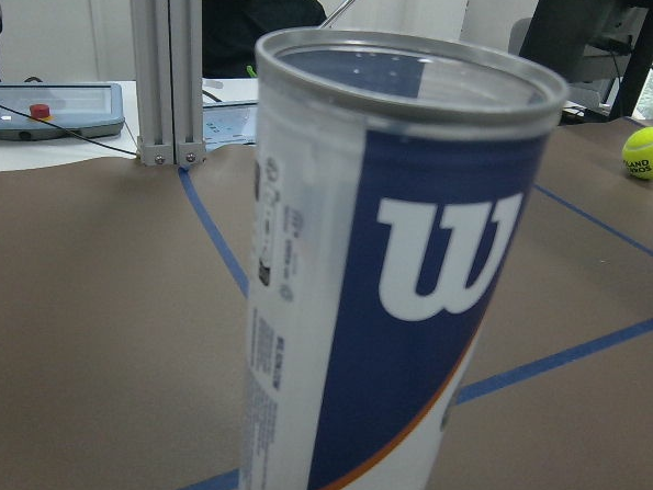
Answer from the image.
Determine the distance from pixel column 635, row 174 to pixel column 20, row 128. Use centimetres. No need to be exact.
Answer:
90 centimetres
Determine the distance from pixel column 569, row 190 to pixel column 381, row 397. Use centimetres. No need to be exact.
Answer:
57 centimetres
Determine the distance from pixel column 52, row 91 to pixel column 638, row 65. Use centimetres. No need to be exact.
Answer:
113 centimetres
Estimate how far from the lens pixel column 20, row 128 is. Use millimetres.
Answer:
792 millimetres
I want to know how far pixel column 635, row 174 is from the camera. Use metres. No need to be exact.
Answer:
0.69 metres
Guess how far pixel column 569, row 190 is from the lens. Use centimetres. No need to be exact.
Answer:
62 centimetres
